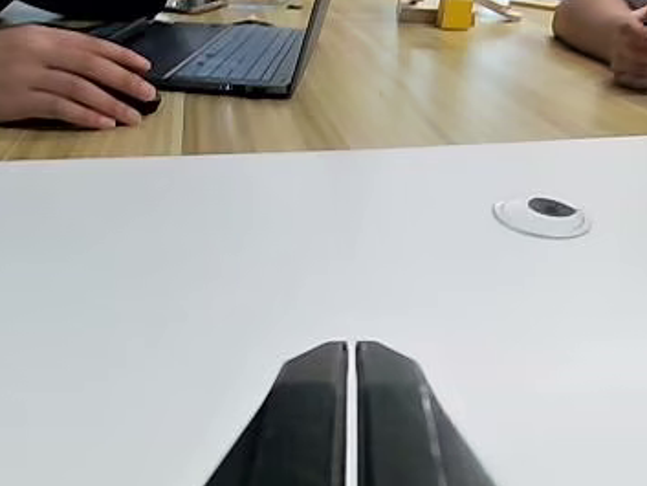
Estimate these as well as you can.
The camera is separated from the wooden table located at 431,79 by 62.2 centimeters.
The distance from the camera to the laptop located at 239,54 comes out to 64.6 centimeters.
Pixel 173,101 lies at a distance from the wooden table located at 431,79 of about 27.7 centimeters.
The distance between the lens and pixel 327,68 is 63.8 centimeters.
